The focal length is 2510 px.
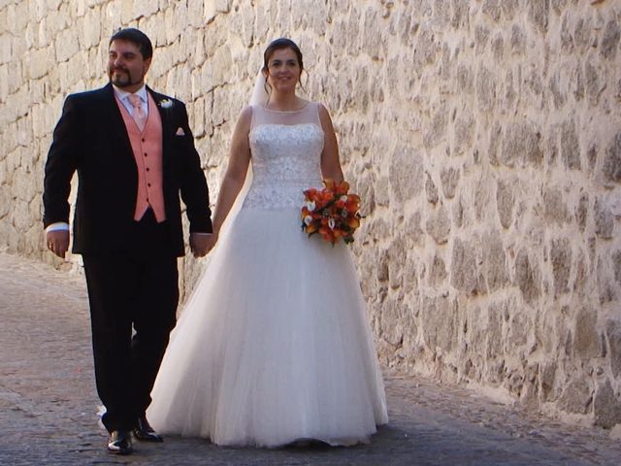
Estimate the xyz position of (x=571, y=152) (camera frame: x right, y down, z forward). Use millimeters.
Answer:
(1167, -357, 11185)

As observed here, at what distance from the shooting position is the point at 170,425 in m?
10.9

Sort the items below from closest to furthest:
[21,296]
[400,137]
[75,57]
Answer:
[400,137] → [21,296] → [75,57]

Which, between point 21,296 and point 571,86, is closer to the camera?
point 571,86

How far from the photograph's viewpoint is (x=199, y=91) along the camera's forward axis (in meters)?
20.9

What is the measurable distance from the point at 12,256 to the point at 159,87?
6346 millimetres

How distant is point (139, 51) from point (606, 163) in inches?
80.3

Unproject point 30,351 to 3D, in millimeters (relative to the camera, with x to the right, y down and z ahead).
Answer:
(-1770, 752, 15850)

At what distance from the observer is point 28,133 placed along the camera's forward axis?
28613mm

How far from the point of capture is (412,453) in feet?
33.5

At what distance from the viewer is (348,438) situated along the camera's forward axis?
34.1 feet

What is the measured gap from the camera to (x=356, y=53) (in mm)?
15478

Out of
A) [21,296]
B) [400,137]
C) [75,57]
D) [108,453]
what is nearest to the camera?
[108,453]

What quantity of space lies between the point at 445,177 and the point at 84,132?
360 cm

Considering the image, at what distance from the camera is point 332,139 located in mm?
11522

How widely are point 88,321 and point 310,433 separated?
8659mm

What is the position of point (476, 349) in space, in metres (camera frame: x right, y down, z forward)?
(0.86, 0.60, 13.01)

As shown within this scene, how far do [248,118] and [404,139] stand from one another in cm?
302

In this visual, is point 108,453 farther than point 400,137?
No

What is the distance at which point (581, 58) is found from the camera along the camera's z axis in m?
11.0

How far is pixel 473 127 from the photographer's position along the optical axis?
42.6 ft

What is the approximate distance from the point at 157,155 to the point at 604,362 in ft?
6.94
